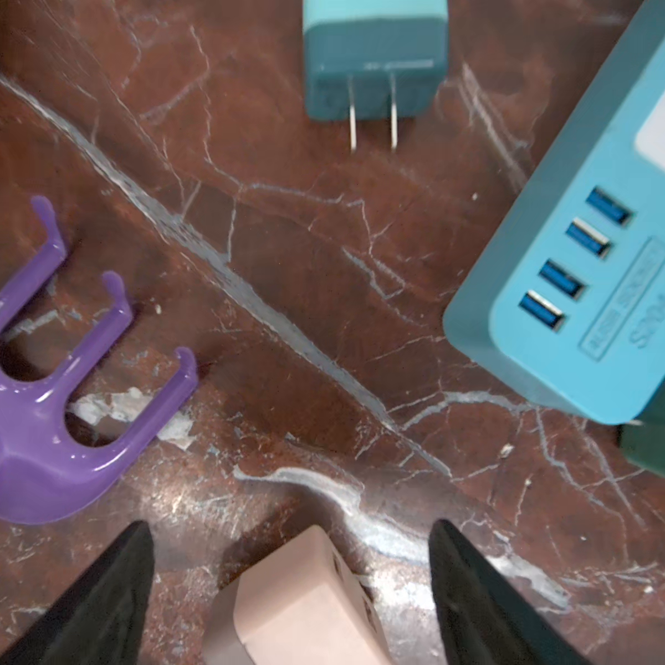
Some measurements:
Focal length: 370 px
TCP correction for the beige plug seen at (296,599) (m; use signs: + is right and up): (0.002, -0.028)
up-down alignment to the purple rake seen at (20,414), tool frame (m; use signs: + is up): 0.007
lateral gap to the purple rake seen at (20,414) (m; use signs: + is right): -0.091
